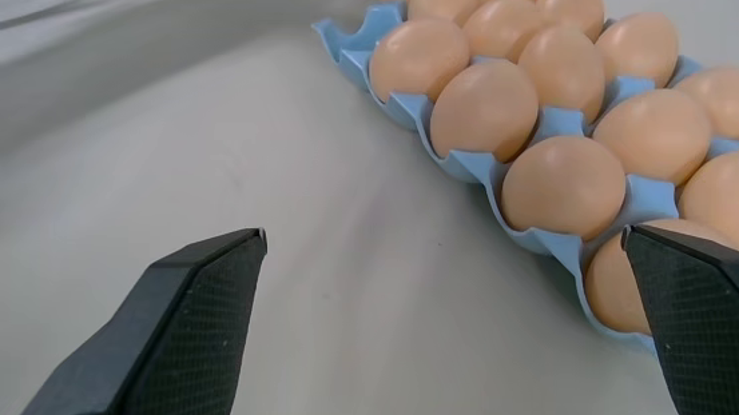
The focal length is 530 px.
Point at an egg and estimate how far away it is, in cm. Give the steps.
Location: (565, 184)
Opposite edges: (506, 177), (625, 194)
Span in the image = √((625 − 506)² + (194 − 177)²) = 120 px
True span ≈ 4.3 cm
Distance from the camera = focal length × true span ÷ span in the image = 530 × 4.3 ÷ 120 = 19.0 cm
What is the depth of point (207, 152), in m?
0.253
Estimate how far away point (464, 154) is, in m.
0.210
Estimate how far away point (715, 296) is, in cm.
7.3
